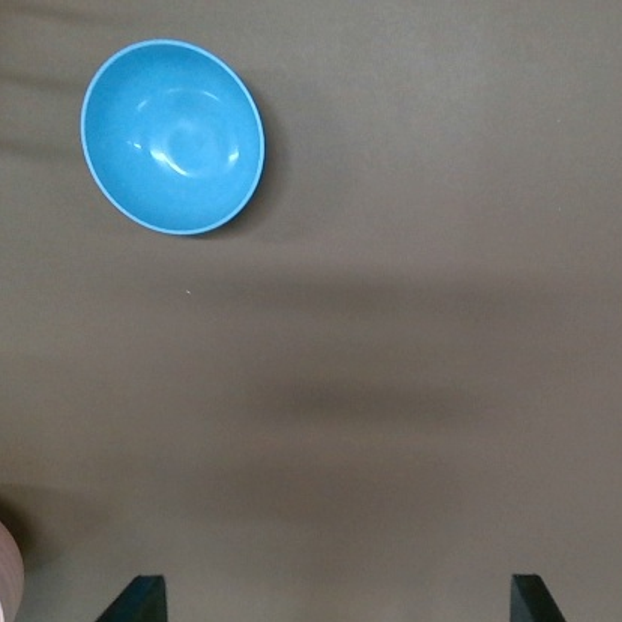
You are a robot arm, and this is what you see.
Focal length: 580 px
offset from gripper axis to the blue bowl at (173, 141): 15.3 cm left and 21.6 cm up
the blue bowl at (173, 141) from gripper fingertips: 41.4 cm
